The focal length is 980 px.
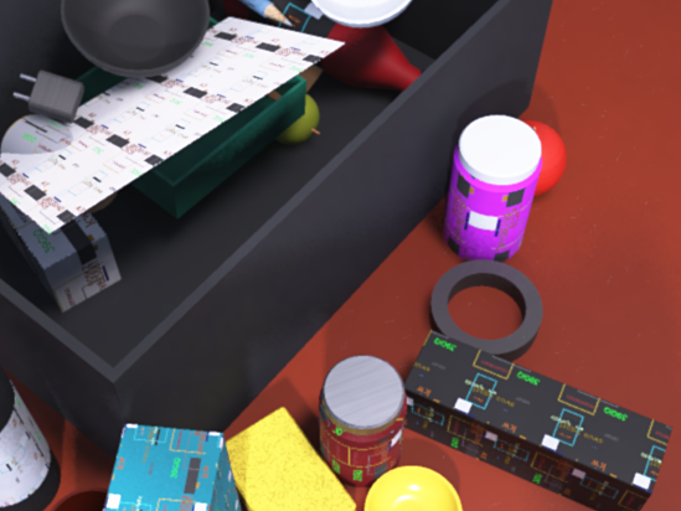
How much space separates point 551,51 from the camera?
1181mm

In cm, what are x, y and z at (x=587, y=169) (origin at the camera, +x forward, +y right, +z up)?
(107.6, 27.0, 9.4)

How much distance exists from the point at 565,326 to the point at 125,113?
1.526 feet

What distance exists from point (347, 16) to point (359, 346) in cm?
33.4

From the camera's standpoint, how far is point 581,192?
105.8 centimetres

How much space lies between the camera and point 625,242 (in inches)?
40.16

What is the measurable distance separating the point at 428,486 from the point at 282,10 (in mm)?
567

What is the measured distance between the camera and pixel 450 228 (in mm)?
986

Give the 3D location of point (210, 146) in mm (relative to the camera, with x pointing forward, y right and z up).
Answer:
(1003, -133, 111)

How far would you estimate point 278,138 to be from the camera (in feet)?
3.496

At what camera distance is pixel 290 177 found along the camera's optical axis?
106.6 cm

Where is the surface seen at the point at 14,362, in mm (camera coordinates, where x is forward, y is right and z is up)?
(882, -293, -96)

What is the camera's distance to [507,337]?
0.927 meters

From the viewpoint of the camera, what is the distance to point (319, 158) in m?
1.082

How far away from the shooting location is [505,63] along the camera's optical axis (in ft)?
3.239
